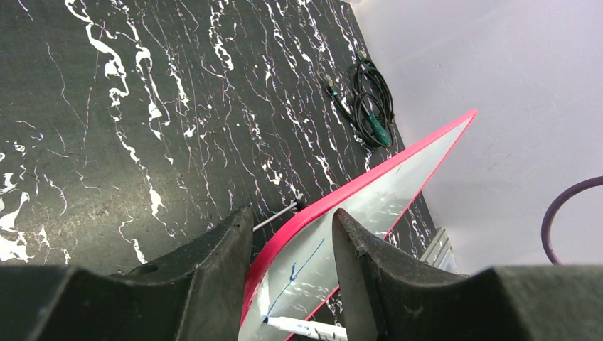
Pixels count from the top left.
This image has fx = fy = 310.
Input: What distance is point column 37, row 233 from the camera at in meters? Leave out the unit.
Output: 0.260
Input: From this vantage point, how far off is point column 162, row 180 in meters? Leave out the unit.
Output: 0.353
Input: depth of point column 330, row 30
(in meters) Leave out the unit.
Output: 0.744
